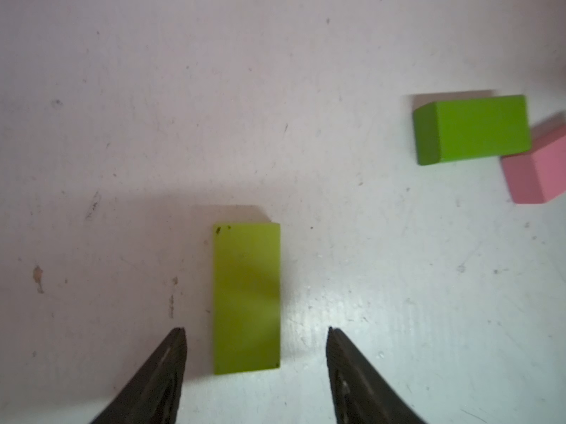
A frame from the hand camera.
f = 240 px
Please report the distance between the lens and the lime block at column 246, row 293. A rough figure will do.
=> ~10 centimeters.
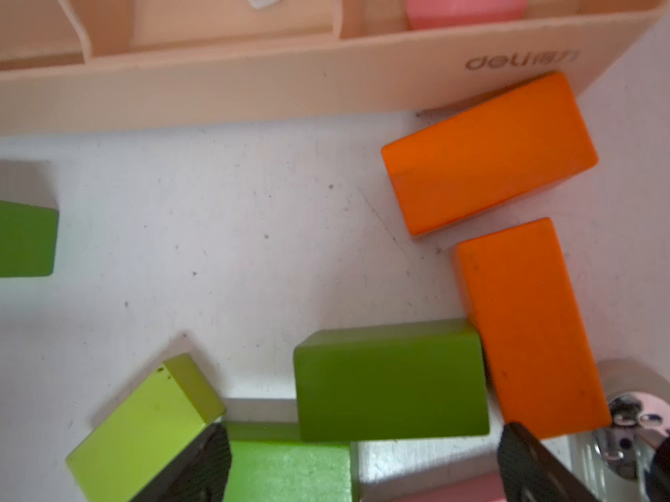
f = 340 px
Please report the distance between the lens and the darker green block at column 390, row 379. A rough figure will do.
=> ~11 centimeters.
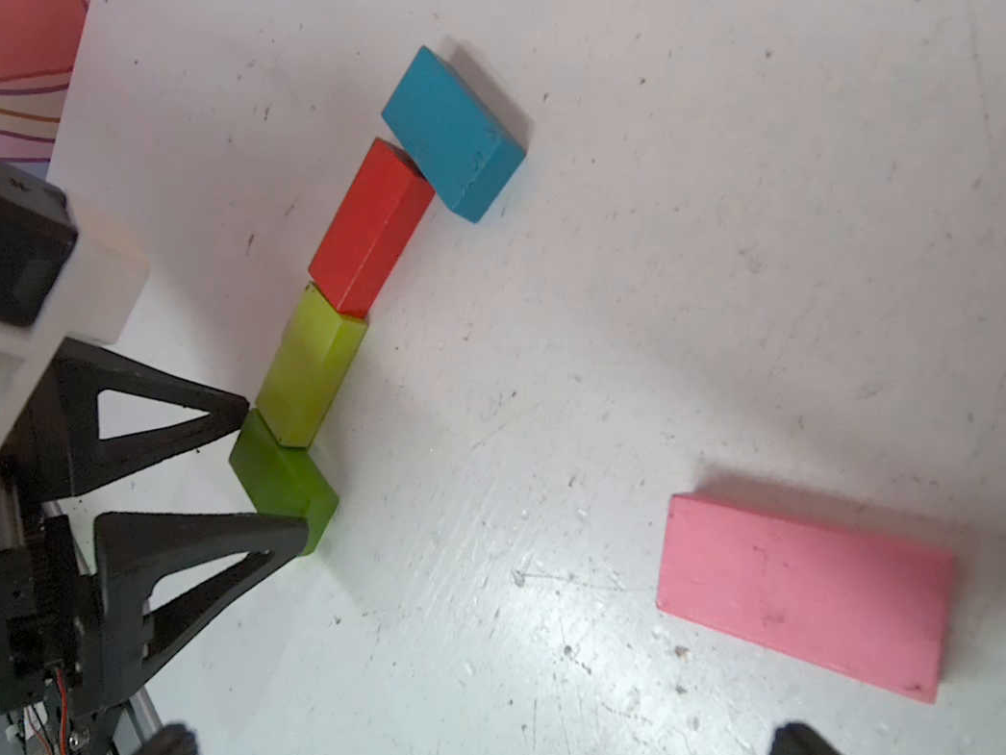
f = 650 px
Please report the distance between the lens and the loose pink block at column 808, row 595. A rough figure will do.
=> ~15 centimeters.
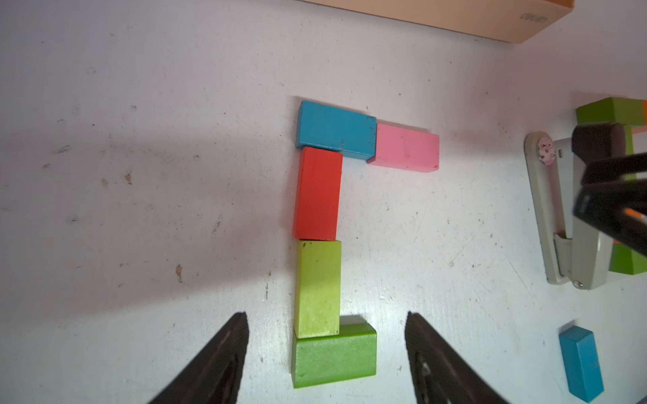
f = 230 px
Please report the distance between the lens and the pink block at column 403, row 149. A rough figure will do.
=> ~18 centimeters.
